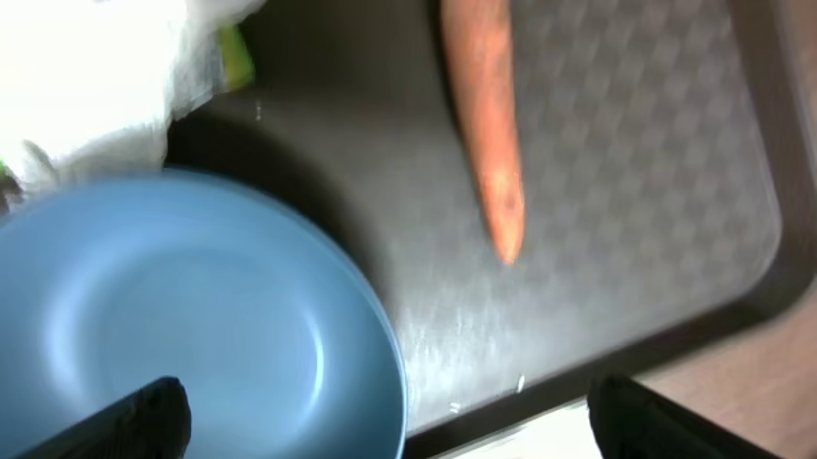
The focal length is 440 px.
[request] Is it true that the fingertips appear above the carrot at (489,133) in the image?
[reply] No.
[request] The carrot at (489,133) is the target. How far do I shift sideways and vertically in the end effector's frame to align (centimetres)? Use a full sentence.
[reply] The gripper should go 4.6 centimetres to the right and 3.1 centimetres up.
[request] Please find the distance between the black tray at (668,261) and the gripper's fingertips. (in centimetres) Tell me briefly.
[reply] About 20.2 centimetres.
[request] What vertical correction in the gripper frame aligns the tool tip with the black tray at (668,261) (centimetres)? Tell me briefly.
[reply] Go 3.8 centimetres down.
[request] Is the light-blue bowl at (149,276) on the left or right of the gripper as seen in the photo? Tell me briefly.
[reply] My answer: left.
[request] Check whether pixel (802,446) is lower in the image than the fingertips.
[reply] Yes.
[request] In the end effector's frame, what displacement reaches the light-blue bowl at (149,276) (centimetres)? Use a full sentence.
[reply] Shift 11.9 centimetres to the left, 4.1 centimetres down and 12.0 centimetres forward.
